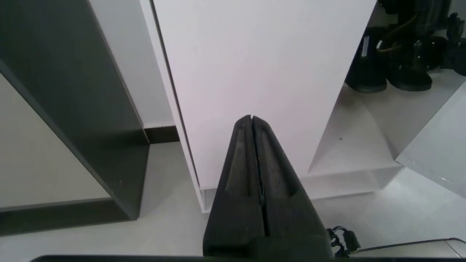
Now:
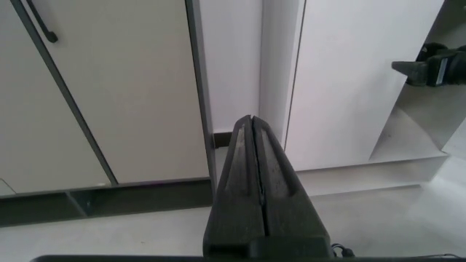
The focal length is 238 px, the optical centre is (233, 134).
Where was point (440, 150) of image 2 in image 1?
[394, 159]
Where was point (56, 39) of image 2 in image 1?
out of view
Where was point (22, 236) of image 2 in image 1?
out of view
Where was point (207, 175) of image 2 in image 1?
[104, 194]
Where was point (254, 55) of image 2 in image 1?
hidden
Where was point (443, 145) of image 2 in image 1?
[398, 154]
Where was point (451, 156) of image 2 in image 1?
[404, 166]
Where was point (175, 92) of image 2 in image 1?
[3, 110]
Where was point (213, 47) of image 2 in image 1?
[112, 27]
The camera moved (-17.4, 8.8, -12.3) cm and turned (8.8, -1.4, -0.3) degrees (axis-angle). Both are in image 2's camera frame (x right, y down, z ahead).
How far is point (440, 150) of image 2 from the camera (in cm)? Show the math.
In image 1: (394, 159)
Lens distortion: small
Corrected for the turn = (394, 159) rotated by (-8.8, 1.4, 0.3) degrees = (407, 199)
Shift in y = 199 - 150 = 49 px
Pixels from centre = 199 - 134 = 65 px
Depth = (focal length × move down - pixels from centre × move ahead) / shift = (238 × 8.8 - 65 × (-12.3)) / 49 = (2094.4 - (-799.5)) / 49 = 2893.9 / 49 = 59.1 cm
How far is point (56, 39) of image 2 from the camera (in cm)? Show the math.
In image 1: out of view, so can't triangulate
Depth ≈ 34.7 cm
